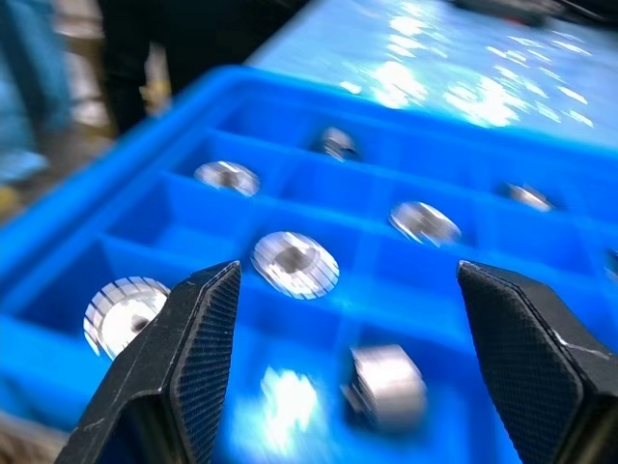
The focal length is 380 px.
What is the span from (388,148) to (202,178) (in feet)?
0.389

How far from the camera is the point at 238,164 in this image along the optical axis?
22.5 centimetres

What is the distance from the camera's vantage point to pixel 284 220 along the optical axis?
0.182 metres

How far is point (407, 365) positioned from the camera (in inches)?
5.17

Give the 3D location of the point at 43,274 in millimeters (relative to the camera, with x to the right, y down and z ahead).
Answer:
(-88, 15, 128)

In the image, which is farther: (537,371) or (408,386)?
(408,386)

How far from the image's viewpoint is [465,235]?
206 mm

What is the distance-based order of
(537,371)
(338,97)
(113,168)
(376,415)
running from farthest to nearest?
1. (338,97)
2. (113,168)
3. (376,415)
4. (537,371)

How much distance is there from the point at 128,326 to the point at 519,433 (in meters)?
0.123

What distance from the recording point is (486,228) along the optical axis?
0.657 ft

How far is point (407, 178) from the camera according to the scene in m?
0.201

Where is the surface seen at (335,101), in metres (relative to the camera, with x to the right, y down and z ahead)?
(0.021, -0.081, 0.239)

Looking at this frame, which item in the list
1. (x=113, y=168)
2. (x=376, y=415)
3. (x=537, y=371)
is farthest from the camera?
(x=113, y=168)

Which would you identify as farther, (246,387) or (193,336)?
(246,387)

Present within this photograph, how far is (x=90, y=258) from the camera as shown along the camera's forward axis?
0.482 feet

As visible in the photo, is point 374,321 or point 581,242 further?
point 581,242

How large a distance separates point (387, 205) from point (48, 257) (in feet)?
0.517

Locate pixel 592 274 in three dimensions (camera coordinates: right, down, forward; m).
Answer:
(0.146, 0.022, 0.188)

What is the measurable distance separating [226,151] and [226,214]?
5.2 cm

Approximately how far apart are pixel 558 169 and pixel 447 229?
9.0 cm

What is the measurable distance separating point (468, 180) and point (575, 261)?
0.247 ft

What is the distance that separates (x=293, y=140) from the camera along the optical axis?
0.260 m

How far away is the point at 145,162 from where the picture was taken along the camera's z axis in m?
0.175
